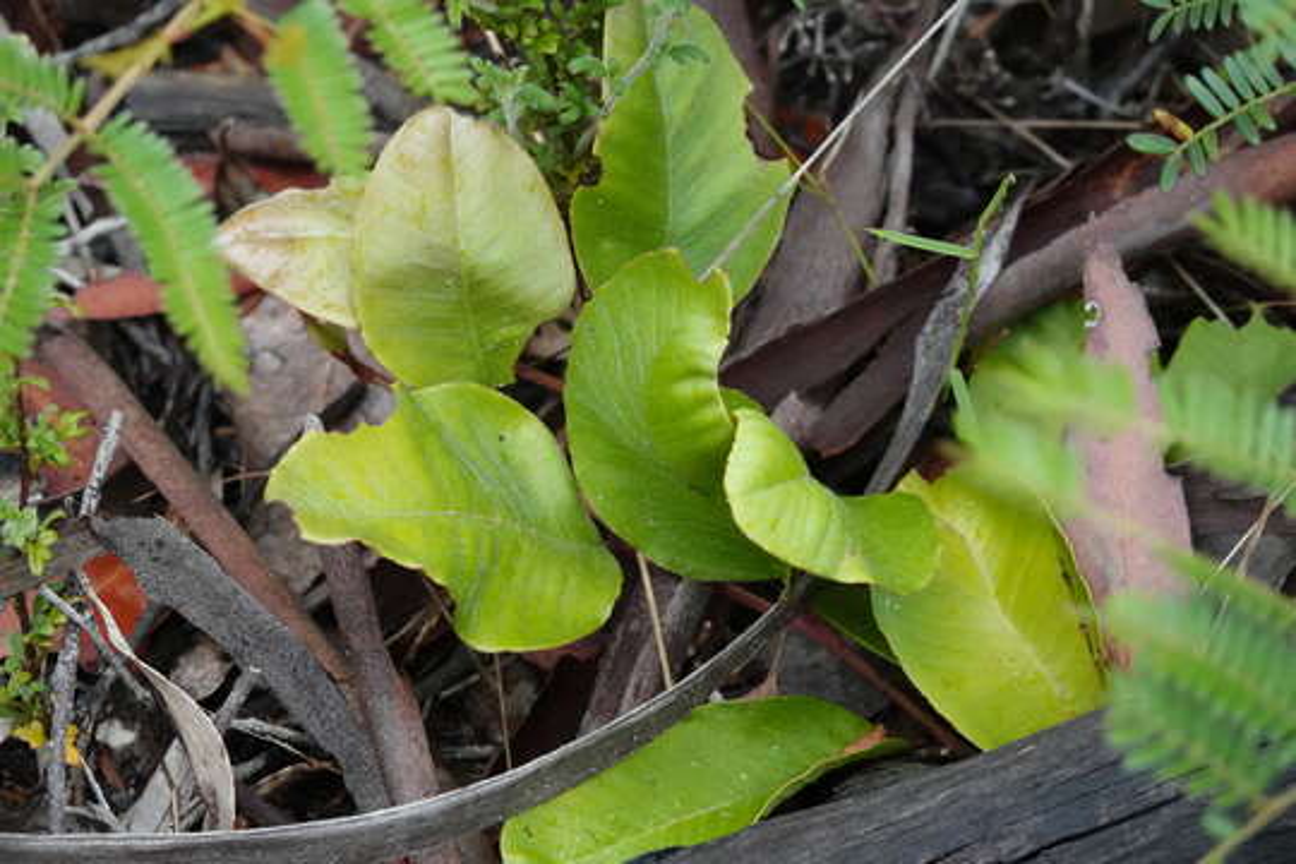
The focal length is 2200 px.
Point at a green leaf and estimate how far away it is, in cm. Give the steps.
Location: (462, 512)
Edges: (315, 433), (615, 598)
Span in pixels = sqrt((615 - 315)**2 + (598 - 433)**2) = 342 px
True span ~ 7.4 cm
Depth = focal length * true span / span in pixels = 2200 * 7.4 / 342 = 47.6 cm
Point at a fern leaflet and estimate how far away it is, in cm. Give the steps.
Location: (176, 243)
Edges: (118, 116), (243, 390)
Span in pixels = sqrt((243 - 118)**2 + (390 - 116)**2) = 301 px
True span ~ 5.5 cm
Depth = focal length * true span / span in pixels = 2200 * 5.5 / 301 = 40.2 cm
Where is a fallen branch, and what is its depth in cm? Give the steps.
Location: (183, 488)
Edges: (51, 334), (344, 680)
Span in pixels = sqrt((344 - 51)**2 + (680 - 334)**2) = 453 px
True span ~ 10.9 cm
Depth = focal length * true span / span in pixels = 2200 * 10.9 / 453 = 52.9 cm
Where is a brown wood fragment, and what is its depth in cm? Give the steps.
Location: (1126, 454)
Edges: (1112, 248), (1131, 589)
Span in pixels = sqrt((1131 - 1112)**2 + (589 - 248)**2) = 342 px
True span ~ 7.6 cm
Depth = focal length * true span / span in pixels = 2200 * 7.6 / 342 = 48.9 cm
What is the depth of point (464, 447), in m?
0.483
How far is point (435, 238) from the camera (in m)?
0.487
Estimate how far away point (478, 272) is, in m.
0.495
